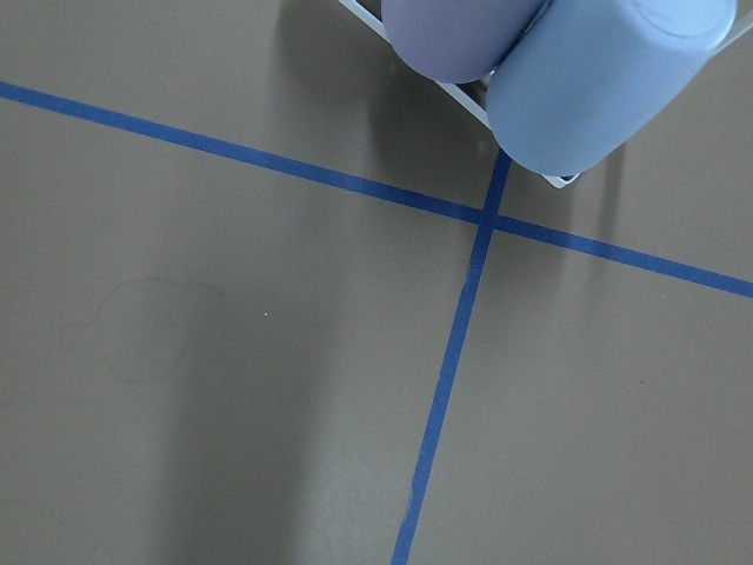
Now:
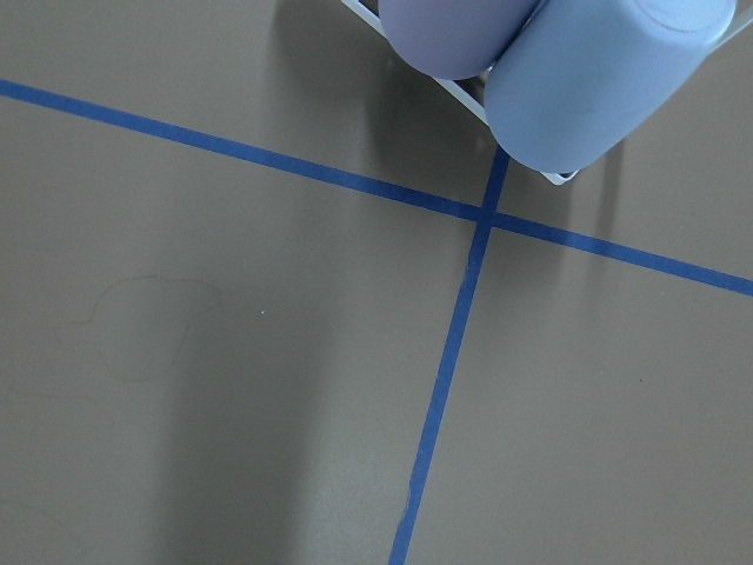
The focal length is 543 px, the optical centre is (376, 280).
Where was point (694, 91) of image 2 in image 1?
[694, 94]
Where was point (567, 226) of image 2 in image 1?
[568, 229]
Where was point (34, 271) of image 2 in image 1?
[37, 273]
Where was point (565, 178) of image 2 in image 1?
[566, 181]
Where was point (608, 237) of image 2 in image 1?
[609, 239]
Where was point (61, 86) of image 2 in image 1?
[64, 89]
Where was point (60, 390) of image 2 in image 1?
[63, 392]
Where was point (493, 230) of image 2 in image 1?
[494, 232]
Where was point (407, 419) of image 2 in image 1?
[409, 421]
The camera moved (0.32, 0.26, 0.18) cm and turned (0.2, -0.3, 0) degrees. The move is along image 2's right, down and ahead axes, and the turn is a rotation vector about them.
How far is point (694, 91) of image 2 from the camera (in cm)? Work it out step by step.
Match in image 1: (694, 94)
Lens distortion: small
With the camera's turn undone = (694, 94) rotated by (-0.2, 0.3, 0) degrees = (697, 96)
Disparity in y = 96 - 91 = 5 px, too small to triangulate
Depth by eye ≈ 36.4 cm
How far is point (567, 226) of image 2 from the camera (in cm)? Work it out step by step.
Match in image 1: (568, 229)
Lens distortion: small
With the camera's turn undone = (568, 229) rotated by (-0.2, 0.3, 0) degrees = (571, 231)
Disparity in y = 231 - 226 = 5 px, too small to triangulate
Depth by eye ≈ 36.0 cm
